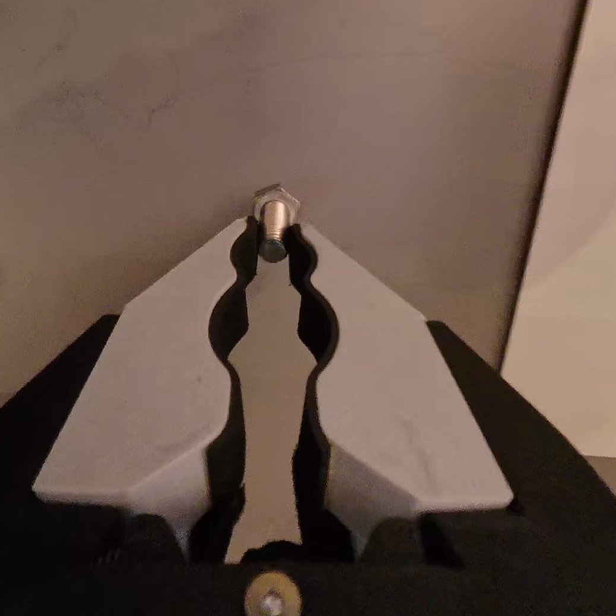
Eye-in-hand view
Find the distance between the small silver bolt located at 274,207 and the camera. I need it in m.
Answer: 0.146m
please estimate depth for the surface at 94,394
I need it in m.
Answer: 0.076m
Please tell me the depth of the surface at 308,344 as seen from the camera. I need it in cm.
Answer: 11.2cm
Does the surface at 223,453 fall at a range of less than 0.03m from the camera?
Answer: No
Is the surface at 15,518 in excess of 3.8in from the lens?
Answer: No
